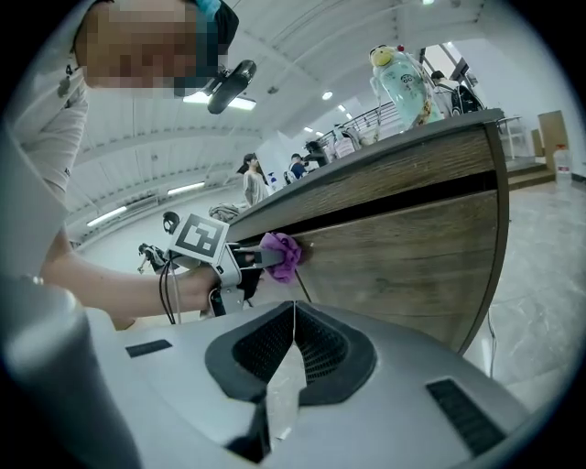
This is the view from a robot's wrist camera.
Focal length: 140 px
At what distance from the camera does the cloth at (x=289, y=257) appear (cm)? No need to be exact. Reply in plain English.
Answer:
Measured from the camera, the cloth at (x=289, y=257) is 27 centimetres away.
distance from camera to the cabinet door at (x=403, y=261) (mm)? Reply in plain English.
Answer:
The range from the camera to the cabinet door at (x=403, y=261) is 169 millimetres.
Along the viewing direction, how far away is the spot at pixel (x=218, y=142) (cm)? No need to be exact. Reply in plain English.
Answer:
The depth of the spot at pixel (x=218, y=142) is 275 centimetres.
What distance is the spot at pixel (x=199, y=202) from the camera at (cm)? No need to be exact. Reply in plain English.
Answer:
In this image, the depth of the spot at pixel (x=199, y=202) is roughly 431 centimetres.
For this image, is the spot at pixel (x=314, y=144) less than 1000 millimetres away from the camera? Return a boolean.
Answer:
True
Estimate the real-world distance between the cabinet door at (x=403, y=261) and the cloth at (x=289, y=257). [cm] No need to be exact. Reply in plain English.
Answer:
The 3D distance between the cabinet door at (x=403, y=261) and the cloth at (x=289, y=257) comes to 19 centimetres.
